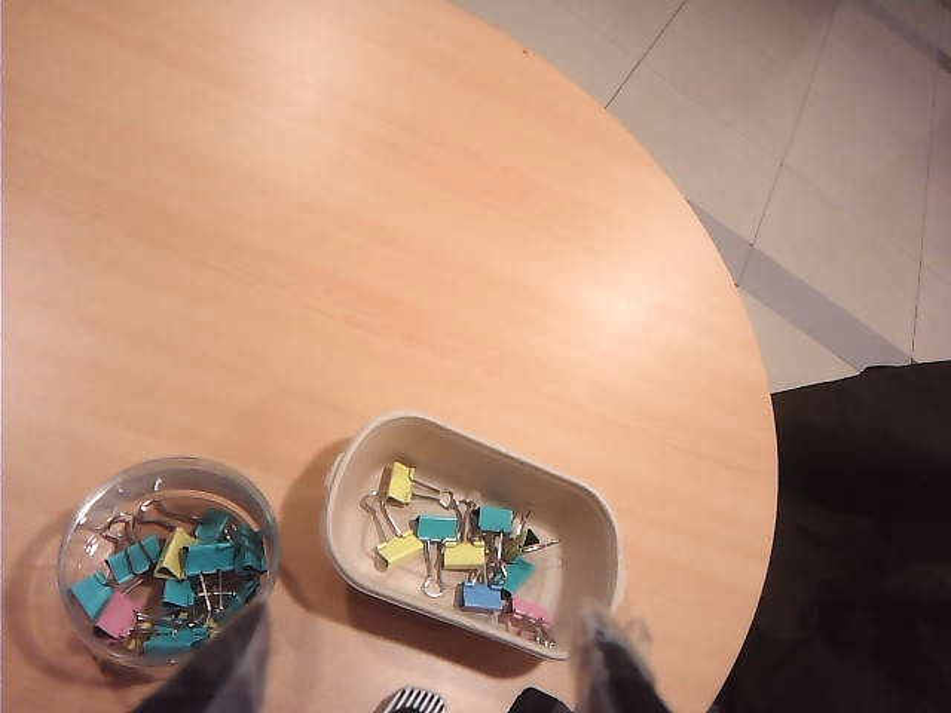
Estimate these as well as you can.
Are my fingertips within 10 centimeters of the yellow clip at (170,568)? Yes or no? no
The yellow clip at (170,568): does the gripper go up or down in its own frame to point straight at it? down
